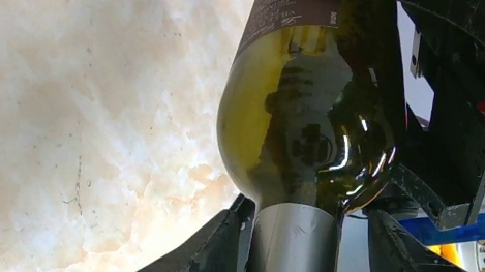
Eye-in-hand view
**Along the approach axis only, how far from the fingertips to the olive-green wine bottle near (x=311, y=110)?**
2.0cm

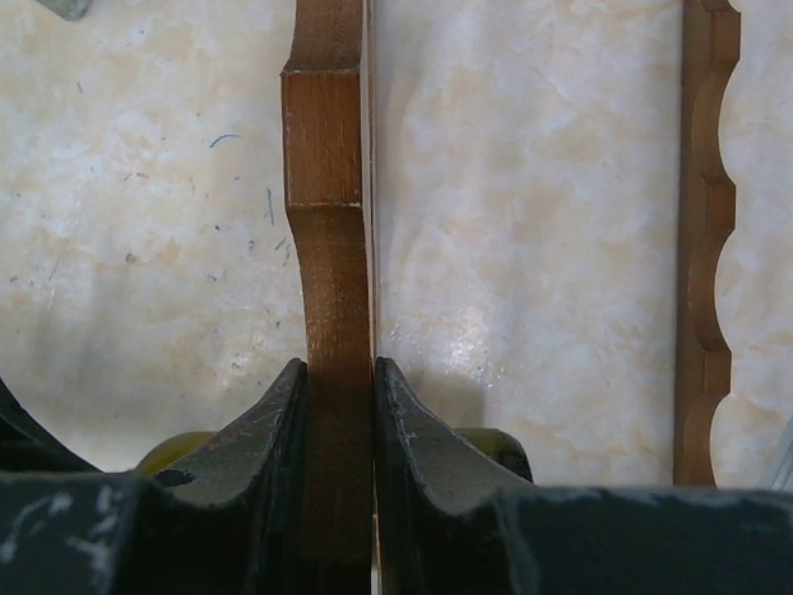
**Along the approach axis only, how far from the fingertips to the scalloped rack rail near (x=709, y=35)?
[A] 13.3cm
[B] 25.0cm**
B

